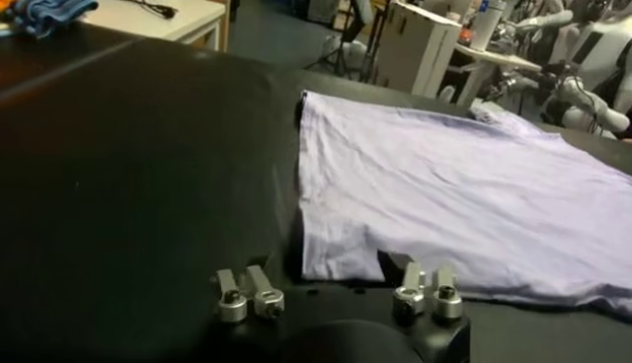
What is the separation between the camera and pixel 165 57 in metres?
0.544

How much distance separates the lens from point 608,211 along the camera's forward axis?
41.6cm

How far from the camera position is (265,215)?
28.2 cm

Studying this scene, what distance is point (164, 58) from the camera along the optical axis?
0.538 m

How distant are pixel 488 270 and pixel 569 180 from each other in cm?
31.0

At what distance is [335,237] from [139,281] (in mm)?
140

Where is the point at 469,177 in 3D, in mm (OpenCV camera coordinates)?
(193, -7, 408)

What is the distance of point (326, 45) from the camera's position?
385.8 centimetres

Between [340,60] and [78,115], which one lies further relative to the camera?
[340,60]

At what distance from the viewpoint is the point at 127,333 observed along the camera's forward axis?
17.9cm

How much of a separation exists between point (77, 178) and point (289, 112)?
10.73 inches

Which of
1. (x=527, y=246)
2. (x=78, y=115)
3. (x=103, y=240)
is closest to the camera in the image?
(x=103, y=240)

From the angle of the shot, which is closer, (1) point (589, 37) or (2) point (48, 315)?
(2) point (48, 315)

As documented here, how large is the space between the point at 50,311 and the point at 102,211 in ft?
0.274

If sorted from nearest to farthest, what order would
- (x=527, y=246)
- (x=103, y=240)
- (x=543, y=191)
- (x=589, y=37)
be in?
(x=103, y=240) < (x=527, y=246) < (x=543, y=191) < (x=589, y=37)

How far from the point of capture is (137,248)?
8.90 inches

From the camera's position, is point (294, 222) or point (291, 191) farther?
point (291, 191)

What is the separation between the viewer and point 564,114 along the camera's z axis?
6.147 ft

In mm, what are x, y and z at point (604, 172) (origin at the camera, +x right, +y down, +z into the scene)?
(470, -17, 524)

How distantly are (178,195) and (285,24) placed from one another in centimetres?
552.1

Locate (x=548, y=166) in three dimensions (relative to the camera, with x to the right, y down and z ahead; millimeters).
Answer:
(357, -25, 495)

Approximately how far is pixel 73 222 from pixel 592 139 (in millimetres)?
898

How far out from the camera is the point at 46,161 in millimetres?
277
